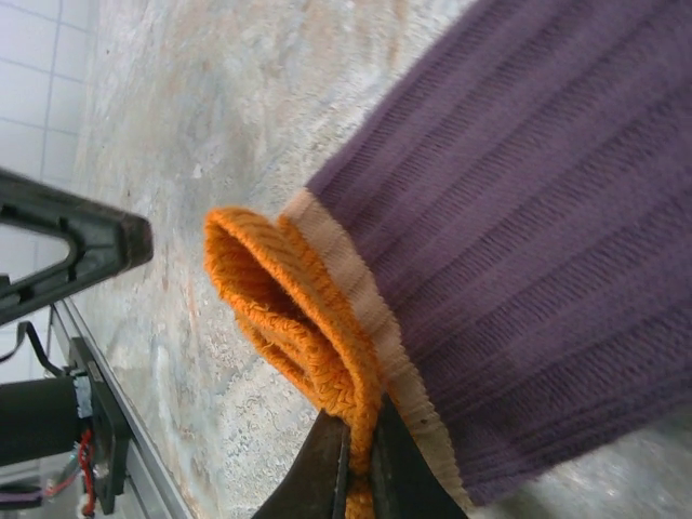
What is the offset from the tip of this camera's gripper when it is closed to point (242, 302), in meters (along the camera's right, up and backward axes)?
(-0.027, 0.025, -0.005)

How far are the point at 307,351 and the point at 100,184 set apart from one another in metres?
0.41

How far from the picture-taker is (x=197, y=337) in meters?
0.21

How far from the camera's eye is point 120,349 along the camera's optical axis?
0.32 m

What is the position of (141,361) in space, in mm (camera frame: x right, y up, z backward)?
(-140, -68, -281)

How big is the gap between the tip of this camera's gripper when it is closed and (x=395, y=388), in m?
0.01

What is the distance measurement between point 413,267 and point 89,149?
0.48 m

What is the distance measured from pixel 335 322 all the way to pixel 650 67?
2.86 inches

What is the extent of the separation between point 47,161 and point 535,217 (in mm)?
649

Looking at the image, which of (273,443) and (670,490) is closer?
(670,490)

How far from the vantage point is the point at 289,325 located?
93mm

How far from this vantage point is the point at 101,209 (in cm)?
13.1

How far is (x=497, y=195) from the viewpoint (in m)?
0.09

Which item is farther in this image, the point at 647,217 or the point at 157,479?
the point at 157,479

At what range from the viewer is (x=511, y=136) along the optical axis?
89 millimetres

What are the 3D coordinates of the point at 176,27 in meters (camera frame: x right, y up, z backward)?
(-0.108, 0.144, -0.260)

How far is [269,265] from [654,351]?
0.242ft

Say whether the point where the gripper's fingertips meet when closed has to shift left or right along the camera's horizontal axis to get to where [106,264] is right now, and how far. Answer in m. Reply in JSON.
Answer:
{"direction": "left", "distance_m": 0.074}

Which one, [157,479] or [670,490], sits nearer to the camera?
[670,490]

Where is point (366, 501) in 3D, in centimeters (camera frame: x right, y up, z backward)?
(0.3, -4.4, -7.7)

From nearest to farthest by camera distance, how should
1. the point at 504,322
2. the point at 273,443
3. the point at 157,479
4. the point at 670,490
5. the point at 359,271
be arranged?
the point at 670,490
the point at 504,322
the point at 359,271
the point at 273,443
the point at 157,479

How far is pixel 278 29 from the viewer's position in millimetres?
167

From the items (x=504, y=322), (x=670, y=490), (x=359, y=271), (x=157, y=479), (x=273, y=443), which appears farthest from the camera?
(x=157, y=479)

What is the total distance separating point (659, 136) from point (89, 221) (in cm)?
13.7

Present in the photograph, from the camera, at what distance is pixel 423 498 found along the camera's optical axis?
0.05 metres

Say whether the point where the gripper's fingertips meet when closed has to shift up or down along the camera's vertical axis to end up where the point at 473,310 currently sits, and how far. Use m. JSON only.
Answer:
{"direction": "up", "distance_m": 0.024}

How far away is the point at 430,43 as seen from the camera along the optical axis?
10.8 centimetres
